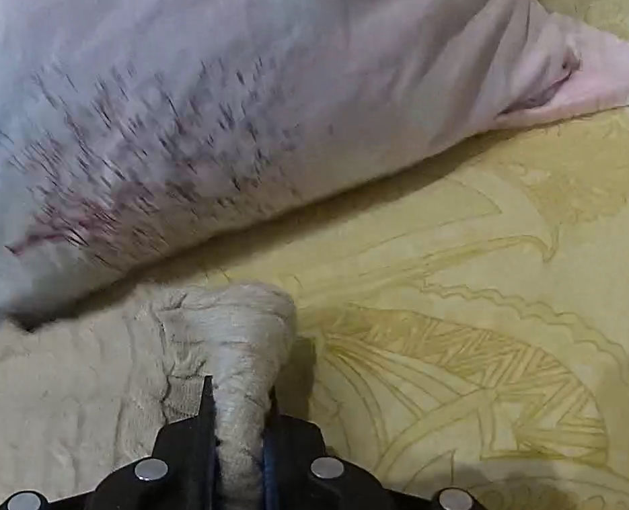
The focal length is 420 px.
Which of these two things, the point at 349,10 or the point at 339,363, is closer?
the point at 349,10

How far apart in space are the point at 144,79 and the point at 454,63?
106 mm

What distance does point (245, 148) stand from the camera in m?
0.14

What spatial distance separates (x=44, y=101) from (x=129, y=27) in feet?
0.14

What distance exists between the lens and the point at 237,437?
90 mm

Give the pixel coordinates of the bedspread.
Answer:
(542, 318)

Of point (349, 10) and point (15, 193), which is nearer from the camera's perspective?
point (349, 10)

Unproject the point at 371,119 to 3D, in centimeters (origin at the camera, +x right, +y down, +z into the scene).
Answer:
(2.1, -4.7, 13.8)

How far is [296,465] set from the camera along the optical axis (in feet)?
0.26

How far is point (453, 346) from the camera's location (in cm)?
12.7

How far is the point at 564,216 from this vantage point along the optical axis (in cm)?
13.5

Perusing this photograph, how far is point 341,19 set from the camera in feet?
0.37

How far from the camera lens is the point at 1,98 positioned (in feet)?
0.37

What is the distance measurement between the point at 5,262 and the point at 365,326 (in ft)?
0.55

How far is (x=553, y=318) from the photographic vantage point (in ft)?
0.39

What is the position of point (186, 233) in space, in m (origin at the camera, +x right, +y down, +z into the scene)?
(-0.052, -0.009, 0.165)

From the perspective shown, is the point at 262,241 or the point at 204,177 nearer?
the point at 204,177

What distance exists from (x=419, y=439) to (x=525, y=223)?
0.09 metres
